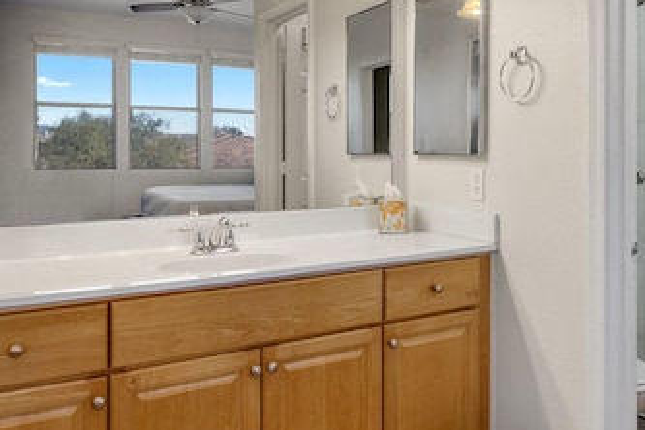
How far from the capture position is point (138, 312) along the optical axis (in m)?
1.49

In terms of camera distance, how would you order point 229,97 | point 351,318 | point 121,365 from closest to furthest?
point 121,365 < point 351,318 < point 229,97

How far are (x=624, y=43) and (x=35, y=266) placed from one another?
5.77 ft

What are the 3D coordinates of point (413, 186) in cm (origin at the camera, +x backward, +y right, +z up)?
(-239, 38, 12)

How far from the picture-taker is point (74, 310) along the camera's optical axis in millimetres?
1438

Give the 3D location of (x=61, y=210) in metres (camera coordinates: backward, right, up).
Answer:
(-1.91, -0.80, 0.02)

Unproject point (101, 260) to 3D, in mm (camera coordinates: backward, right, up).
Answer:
(-1837, -647, -126)

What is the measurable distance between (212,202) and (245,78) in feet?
1.50

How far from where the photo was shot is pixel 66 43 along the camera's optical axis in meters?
1.88

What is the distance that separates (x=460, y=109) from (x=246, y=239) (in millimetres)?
903

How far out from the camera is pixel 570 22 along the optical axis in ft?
5.39

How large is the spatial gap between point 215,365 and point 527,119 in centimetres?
118

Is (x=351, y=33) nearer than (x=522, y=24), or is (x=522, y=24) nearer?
(x=522, y=24)

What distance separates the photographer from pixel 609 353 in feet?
5.30

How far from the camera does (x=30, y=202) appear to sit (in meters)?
1.87

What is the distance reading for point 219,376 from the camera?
1.60m

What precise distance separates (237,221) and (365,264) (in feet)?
1.90

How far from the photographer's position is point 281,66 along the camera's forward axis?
2.19 metres

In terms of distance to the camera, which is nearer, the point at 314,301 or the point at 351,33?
the point at 314,301

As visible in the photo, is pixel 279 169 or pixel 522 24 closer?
pixel 522 24

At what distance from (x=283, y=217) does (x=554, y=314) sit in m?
1.00

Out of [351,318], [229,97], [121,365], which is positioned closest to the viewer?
[121,365]

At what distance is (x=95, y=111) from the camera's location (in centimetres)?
193
